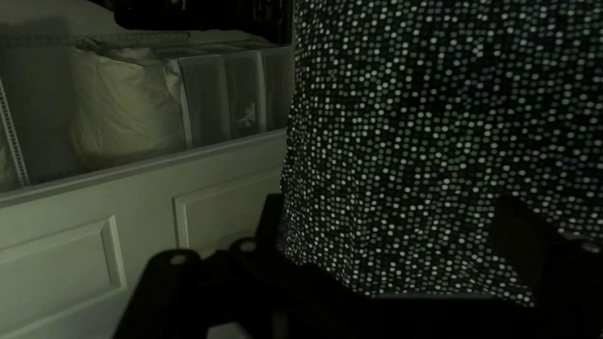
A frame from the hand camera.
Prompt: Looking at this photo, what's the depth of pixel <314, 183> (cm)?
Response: 41cm

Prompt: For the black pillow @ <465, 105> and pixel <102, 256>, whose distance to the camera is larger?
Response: Pixel <102, 256>

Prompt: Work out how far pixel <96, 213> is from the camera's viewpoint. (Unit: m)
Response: 1.13m

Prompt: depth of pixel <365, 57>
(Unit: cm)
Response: 35cm

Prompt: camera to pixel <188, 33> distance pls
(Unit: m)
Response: 1.70m

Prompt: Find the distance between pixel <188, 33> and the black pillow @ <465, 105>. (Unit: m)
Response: 1.60m

